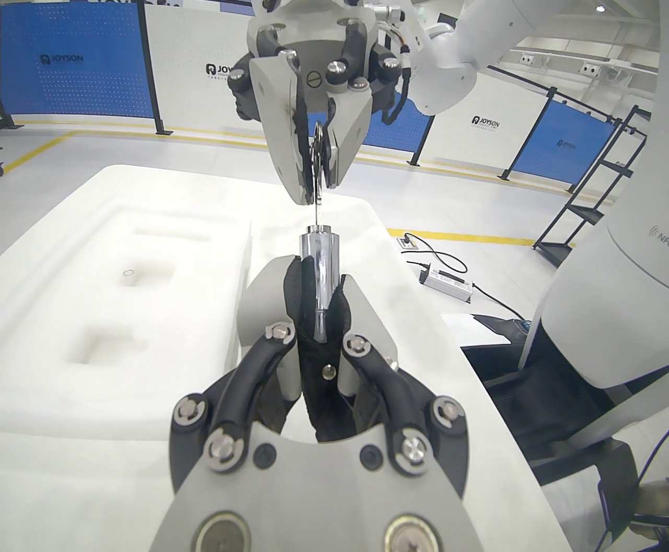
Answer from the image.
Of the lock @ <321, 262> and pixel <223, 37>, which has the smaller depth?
the lock @ <321, 262>
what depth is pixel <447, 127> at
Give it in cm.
288.3 cm
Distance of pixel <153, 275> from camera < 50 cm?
yep
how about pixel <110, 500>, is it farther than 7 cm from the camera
yep
